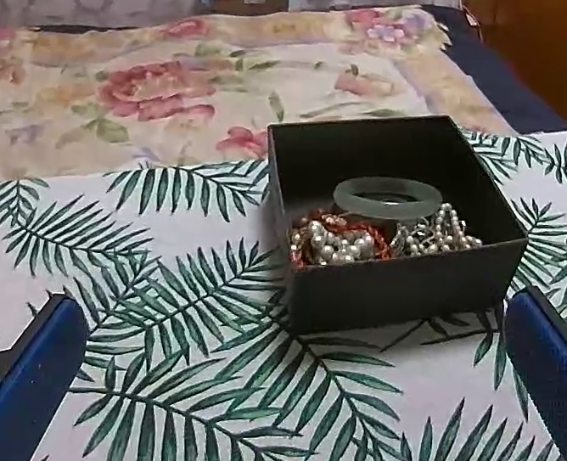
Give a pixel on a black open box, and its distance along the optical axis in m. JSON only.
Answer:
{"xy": [403, 278], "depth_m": 0.260}

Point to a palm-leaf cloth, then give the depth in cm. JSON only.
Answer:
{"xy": [261, 420], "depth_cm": 24.8}

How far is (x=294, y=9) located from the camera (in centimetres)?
203.0

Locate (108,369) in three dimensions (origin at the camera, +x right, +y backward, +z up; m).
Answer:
(-0.094, -0.265, -0.077)

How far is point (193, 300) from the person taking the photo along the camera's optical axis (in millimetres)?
303

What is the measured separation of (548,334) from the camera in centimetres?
9.2

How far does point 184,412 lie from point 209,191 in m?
0.174

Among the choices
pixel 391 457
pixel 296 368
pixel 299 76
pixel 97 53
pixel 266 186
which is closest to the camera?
pixel 391 457

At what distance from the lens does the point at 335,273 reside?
250 millimetres

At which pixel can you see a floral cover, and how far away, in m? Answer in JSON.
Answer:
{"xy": [195, 79], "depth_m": 1.131}

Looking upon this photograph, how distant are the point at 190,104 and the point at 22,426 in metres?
1.022

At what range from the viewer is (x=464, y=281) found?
27.1cm

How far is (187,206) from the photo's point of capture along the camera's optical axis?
364 mm

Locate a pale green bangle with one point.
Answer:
[385, 199]

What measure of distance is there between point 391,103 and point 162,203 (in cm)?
79.1

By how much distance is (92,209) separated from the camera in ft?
1.182

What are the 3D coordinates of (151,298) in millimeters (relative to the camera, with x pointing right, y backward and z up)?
(-78, -304, -42)

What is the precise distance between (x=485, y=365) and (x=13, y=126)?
1004mm

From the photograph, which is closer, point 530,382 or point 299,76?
point 530,382

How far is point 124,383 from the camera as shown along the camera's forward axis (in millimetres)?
260

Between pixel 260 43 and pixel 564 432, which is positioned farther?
pixel 260 43
